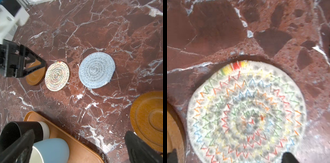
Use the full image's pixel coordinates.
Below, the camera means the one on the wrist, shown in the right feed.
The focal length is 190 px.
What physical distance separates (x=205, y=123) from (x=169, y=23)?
0.088m

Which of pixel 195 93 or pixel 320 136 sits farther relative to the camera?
pixel 320 136

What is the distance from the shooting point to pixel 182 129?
16.8 cm

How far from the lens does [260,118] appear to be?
173 millimetres

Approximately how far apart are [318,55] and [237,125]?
0.094 metres

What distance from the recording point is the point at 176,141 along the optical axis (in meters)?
0.162

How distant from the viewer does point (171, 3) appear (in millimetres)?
144

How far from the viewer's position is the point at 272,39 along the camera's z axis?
0.538 ft

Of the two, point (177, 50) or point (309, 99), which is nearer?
point (177, 50)

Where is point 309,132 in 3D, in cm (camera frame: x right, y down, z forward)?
(5.6, 4.3, 19.0)

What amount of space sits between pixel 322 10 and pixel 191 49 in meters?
0.119

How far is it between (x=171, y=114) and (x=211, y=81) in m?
0.043

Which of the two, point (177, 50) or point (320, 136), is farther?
point (320, 136)

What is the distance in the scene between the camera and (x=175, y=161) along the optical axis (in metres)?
0.094

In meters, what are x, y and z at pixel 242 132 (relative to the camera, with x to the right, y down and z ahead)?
(-0.006, 0.042, 0.174)

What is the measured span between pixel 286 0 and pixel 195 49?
0.088m

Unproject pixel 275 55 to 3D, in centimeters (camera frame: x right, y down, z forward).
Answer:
(2.3, -2.3, 16.8)

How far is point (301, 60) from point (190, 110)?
10.7 centimetres

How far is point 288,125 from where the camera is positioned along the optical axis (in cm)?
17.8

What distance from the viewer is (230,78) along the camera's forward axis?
0.526 ft

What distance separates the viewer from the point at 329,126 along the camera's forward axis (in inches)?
7.54
